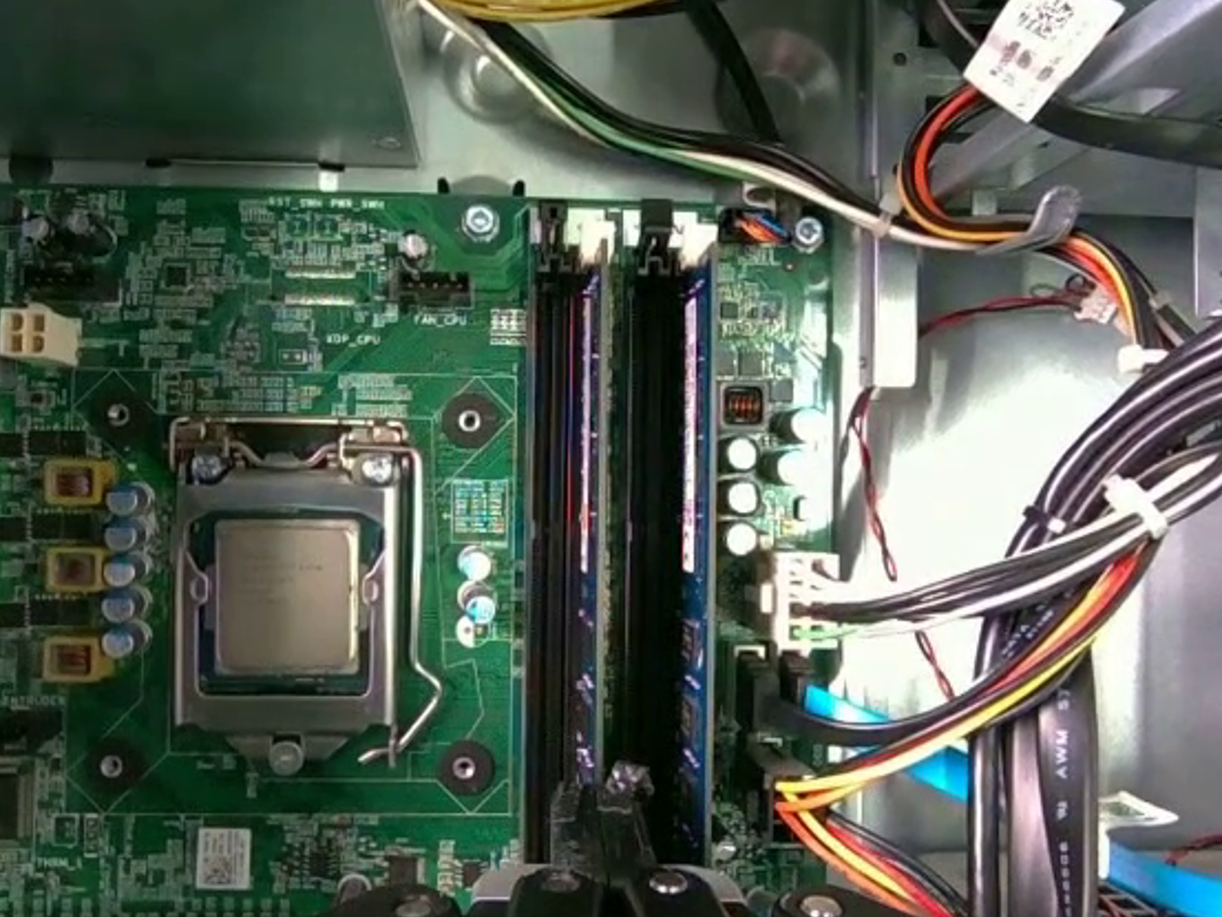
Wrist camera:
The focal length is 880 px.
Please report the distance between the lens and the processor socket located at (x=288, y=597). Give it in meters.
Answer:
The depth is 0.182 m.
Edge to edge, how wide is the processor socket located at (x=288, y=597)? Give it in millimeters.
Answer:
Something like 30 mm.
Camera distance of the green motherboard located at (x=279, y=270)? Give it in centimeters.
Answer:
About 18.9 cm from the camera.
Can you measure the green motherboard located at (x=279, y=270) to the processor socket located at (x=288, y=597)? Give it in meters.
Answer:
It comes to 0.070 m.
